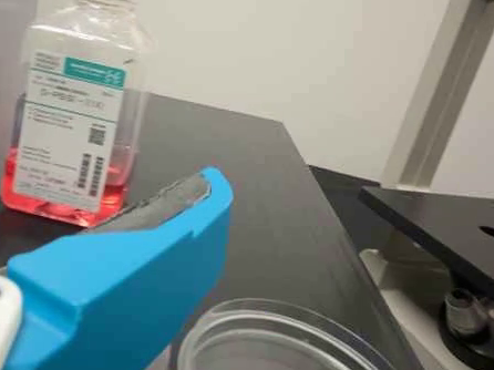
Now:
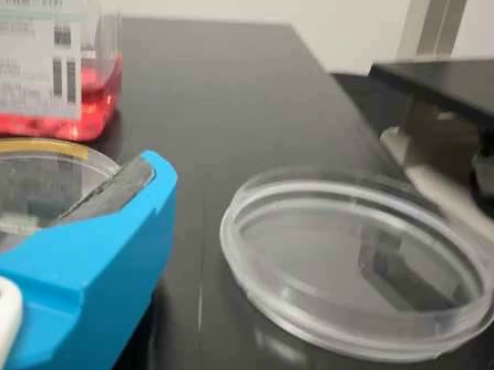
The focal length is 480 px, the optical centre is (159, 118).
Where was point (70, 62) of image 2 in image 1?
[99, 157]
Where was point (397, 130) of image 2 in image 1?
[376, 252]
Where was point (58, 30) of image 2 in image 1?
[94, 128]
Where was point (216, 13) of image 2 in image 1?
[208, 89]
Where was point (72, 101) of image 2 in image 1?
[93, 193]
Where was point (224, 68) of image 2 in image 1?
[223, 163]
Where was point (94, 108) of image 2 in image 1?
[112, 201]
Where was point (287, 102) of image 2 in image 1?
[282, 212]
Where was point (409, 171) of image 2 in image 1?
[384, 293]
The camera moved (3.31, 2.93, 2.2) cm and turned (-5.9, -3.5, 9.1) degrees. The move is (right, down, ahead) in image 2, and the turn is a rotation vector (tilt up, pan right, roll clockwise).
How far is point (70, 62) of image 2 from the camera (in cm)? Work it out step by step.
Same point in image 1: (99, 157)
Lens distortion: small
Without the rotation = (99, 157) rotated by (5.9, 3.5, -9.1) degrees = (132, 114)
Disparity in x = 132 - 70 = 62 px
Pixels from centre = 132 - 159 = -27 px
Depth = (focal length · move right - pixels from centre · move ahead) / disparity = (480 · 3.31 - (-27) · 2.2) / 62 = (1588.8 - (-59.4)) / 62 = 1648.2 / 62 = 26.6 cm
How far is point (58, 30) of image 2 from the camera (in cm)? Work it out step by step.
Same point in image 1: (94, 128)
Lens distortion: small
Without the rotation = (94, 128) rotated by (5.9, 3.5, -9.1) degrees = (122, 87)
Disparity in x = 122 - 58 = 64 px
Pixels from centre = 122 - 159 = -37 px
Depth = (focal length · move right - pixels from centre · move ahead) / disparity = (480 · 3.31 - (-37) · 2.2) / 64 = (1588.8 - (-81.4)) / 64 = 1670.2 / 64 = 26.1 cm
